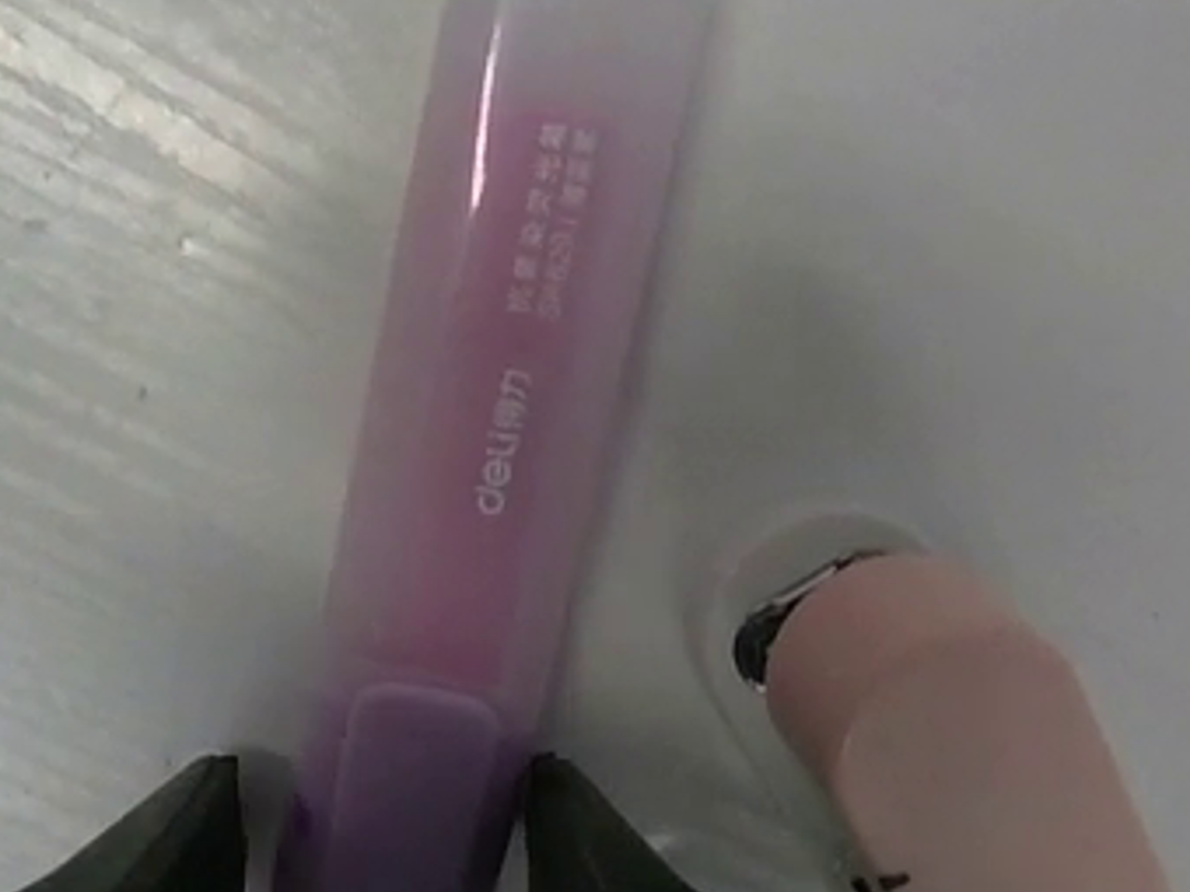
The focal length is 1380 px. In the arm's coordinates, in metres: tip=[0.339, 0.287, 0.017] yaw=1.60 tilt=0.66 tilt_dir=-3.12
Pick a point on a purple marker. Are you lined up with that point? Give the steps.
Purple marker: at (579, 15)
Where the gripper would land, going straight down: (379, 792)
Offset right in the picture: about 0.019 m
Offset up in the picture: about 0.078 m
Picture right, in the arm's axes = (cos(yaw), sin(yaw)) = (cos(1.60), sin(1.60)) = (-0.029, 1.000)
Picture up, in the arm's axes = (-sin(yaw), cos(yaw)) = (-1.000, -0.029)
Move = offset right * picture right + offset up * picture up = 0.019 * (-0.029, 1.000) + 0.078 * (-1.000, -0.029) = (-0.079, 0.017) m
Goal = tip + move = (0.339, 0.287) + (-0.079, 0.017) = (0.260, 0.304) m
Length of the move = sqrt((-0.079)^2 + 0.017^2) = 0.081 m
Lined up (within 0.02 m)? 0.081 >= 0.02, so no
